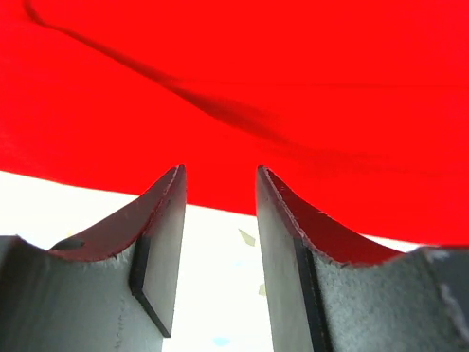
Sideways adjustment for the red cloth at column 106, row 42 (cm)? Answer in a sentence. Centering the tool tip on the red cloth at column 106, row 42 calls for a sideways translation of 6.4 cm left.
